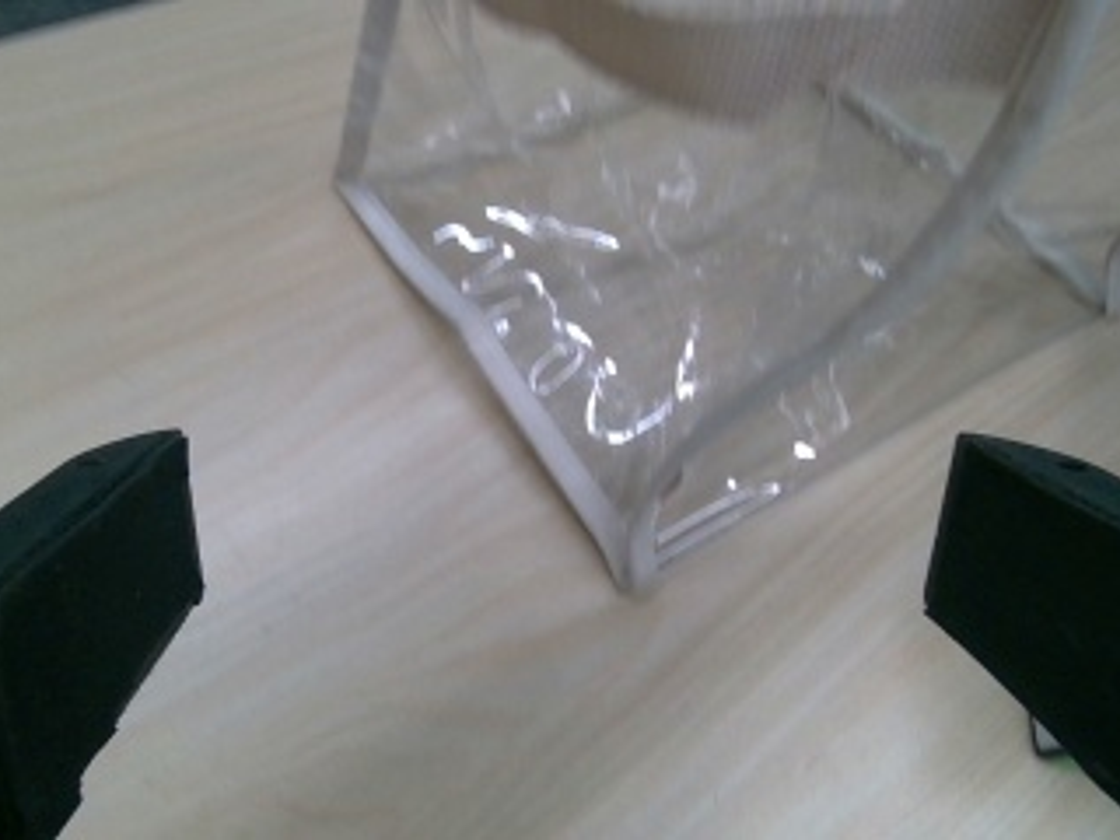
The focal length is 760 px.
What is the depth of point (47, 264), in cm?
28.2
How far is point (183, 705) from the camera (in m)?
0.21
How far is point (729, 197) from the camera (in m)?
0.33
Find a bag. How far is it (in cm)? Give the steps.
Pixel: (649, 183)
Endpoints: (425, 294), (1118, 294)
Span in the image = 1118 - 425 = 693 px
Physical span: about 29.5 cm
Depth = focal length * physical span / span in the image = 760 * 29.5 / 693 = 32.4 cm
